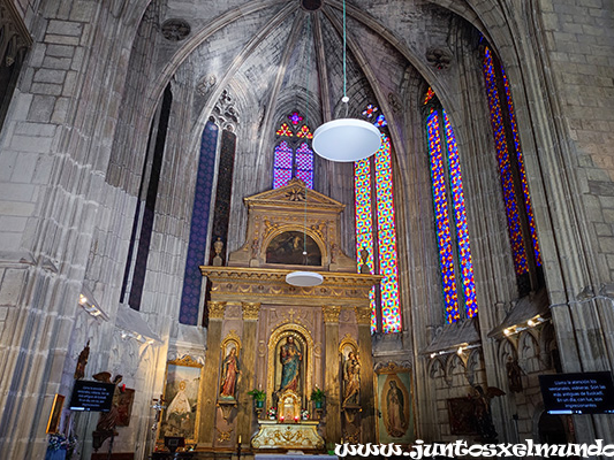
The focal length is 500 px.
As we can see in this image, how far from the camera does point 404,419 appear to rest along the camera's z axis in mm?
15200

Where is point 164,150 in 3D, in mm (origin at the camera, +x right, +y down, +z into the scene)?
(-4686, -2629, 16349)

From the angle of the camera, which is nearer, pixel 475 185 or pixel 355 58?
pixel 475 185

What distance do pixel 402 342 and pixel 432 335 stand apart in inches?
51.4

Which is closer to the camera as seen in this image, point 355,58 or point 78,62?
point 78,62

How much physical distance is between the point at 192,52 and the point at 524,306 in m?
13.4

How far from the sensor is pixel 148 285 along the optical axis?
14834mm

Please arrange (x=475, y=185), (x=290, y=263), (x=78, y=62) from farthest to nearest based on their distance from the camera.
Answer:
(x=290, y=263)
(x=475, y=185)
(x=78, y=62)

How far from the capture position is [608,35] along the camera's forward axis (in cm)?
1126

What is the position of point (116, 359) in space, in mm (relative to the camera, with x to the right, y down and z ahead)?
(-4552, 3103, 11936)

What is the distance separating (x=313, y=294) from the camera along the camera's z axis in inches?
651

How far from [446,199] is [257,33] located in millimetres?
8959

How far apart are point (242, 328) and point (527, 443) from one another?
8655mm

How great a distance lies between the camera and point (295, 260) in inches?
678

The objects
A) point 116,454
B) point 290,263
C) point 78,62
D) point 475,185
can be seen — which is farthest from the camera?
point 290,263

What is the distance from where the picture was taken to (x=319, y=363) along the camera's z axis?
15.8 meters

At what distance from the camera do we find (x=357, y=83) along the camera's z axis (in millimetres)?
19997

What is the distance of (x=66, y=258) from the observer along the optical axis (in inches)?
341

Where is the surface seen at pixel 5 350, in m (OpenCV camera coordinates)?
(-4.53, 1.81, 7.48)

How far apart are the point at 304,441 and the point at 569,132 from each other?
10328 mm

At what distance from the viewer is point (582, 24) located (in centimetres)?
1125

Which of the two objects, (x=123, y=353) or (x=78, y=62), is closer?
(x=78, y=62)

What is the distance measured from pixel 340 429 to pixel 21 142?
11342mm
